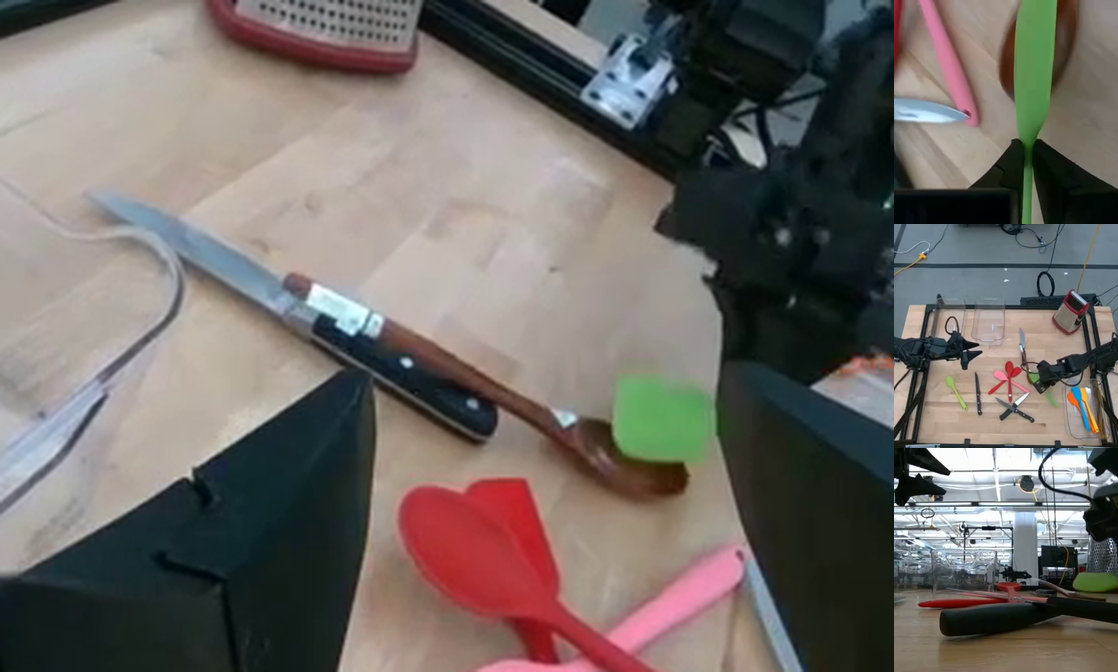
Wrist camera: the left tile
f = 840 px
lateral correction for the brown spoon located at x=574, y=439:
Right
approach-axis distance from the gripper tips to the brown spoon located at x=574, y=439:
10.0 inches
